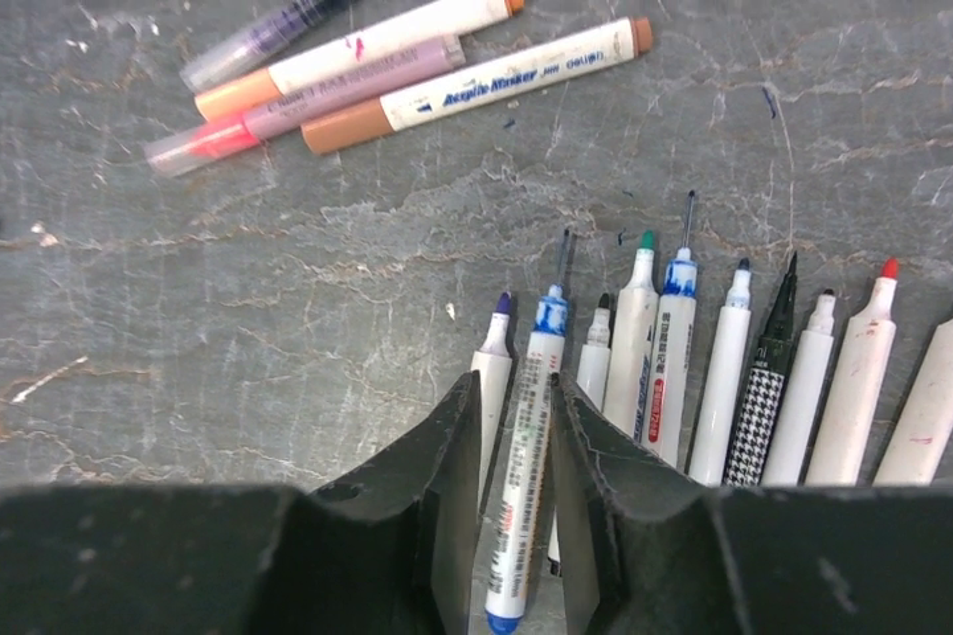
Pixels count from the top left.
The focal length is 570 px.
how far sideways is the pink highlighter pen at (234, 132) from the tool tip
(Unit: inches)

That's 4 inches to the left.

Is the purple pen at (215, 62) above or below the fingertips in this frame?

The purple pen at (215, 62) appears above the fingertips in the frame.

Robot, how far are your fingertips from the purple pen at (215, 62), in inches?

7 inches, roughly.

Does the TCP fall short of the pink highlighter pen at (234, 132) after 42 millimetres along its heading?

Yes

